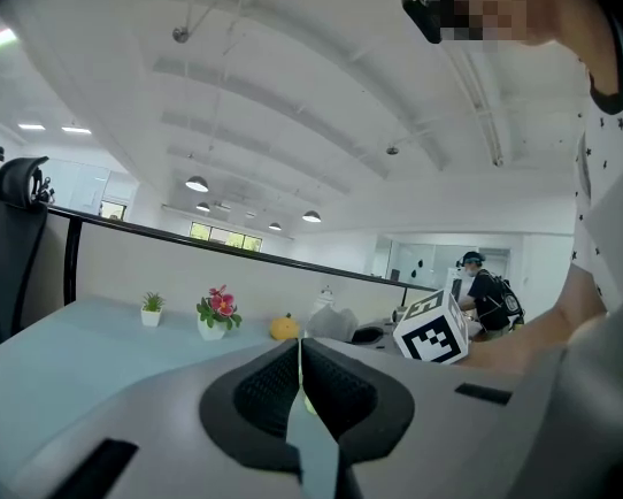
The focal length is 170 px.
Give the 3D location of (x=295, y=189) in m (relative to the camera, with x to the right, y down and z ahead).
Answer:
(-0.492, -1.990, 5.518)

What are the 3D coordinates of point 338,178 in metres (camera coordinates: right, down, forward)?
(0.785, -2.013, 4.756)

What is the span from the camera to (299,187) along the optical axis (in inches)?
212.43

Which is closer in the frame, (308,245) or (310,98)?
(310,98)

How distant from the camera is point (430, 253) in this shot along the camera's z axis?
4.43 m

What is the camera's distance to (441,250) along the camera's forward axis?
417.1 centimetres

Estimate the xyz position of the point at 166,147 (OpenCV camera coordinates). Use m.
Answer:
(-3.720, -2.707, 3.258)

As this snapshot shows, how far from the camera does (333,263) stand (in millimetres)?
5304

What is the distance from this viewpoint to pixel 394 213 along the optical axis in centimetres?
403.6

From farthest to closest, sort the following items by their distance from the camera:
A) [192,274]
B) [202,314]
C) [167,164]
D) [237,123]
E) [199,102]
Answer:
[167,164], [237,123], [199,102], [192,274], [202,314]

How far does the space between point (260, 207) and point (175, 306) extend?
5.57 metres

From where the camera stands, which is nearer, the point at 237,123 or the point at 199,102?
the point at 199,102

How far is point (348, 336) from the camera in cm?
25.8

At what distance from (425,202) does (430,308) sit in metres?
4.17

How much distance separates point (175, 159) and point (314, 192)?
4322 millimetres

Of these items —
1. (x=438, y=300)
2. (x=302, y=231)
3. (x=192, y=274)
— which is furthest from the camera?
(x=302, y=231)

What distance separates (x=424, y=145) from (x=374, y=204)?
206.1 cm

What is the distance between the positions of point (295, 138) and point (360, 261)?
139.05 inches

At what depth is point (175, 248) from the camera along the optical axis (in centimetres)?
47.3

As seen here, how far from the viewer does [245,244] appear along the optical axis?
5.52 metres

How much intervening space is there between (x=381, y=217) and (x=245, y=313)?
4397 millimetres

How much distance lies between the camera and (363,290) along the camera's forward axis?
95.7 cm

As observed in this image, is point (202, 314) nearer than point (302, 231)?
Yes
